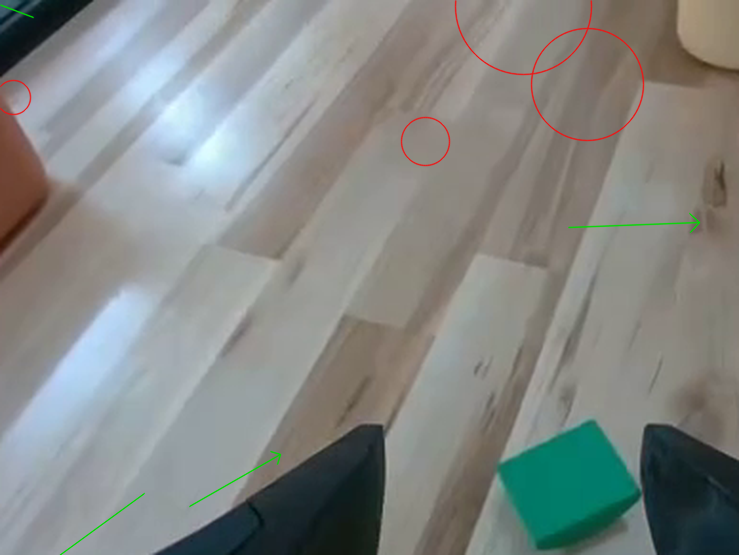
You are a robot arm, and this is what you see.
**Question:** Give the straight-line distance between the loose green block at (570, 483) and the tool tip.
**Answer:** roughly 3.8 inches

